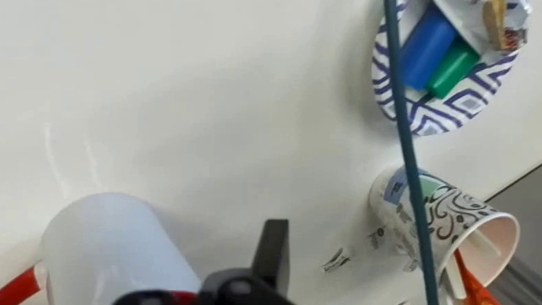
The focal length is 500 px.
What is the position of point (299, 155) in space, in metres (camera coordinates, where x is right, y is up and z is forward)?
(0.023, -0.002, 0.399)

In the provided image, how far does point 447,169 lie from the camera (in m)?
0.49

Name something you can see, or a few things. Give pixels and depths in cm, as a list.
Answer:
- mug (108, 252): 28.6 cm

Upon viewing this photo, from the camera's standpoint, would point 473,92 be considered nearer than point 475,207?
No

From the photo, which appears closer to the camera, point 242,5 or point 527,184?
point 242,5

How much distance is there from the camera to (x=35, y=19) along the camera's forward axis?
0.917 feet

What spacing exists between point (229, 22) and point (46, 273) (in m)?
0.19

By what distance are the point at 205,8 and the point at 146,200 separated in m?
0.14

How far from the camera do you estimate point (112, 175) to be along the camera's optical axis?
33.8 centimetres

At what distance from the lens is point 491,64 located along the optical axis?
1.350 ft

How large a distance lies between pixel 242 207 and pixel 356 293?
200mm

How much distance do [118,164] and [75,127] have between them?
0.04m

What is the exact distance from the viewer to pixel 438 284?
364mm

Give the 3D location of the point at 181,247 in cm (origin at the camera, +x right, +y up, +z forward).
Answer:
(-6.7, -7.2, 38.9)

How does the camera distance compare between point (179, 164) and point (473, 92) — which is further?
point (473, 92)

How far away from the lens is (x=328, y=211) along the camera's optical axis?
1.454 feet

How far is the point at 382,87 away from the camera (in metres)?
0.36

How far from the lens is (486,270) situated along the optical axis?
0.41 metres
